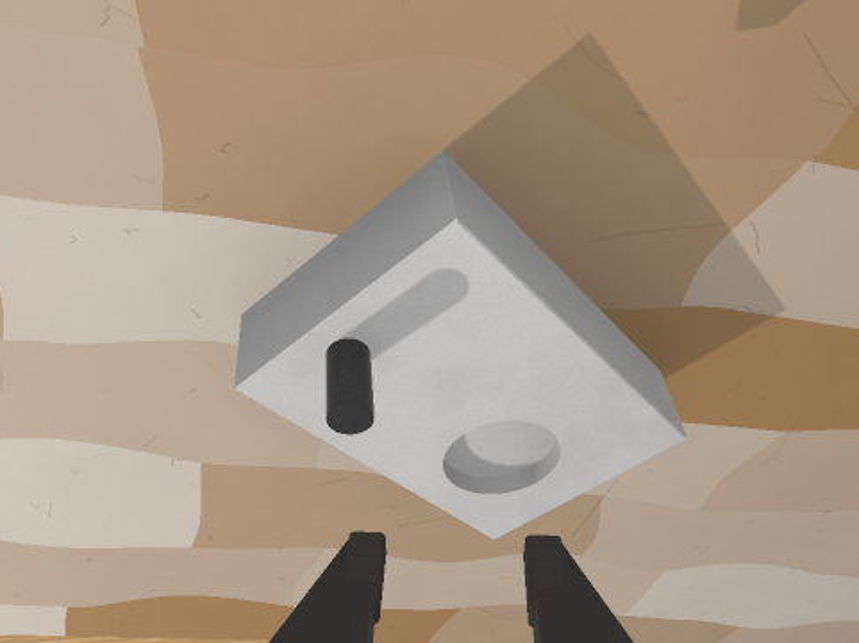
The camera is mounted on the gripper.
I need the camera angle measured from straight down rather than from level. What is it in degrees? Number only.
43

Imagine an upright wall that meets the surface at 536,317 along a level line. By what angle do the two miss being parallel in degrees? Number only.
90

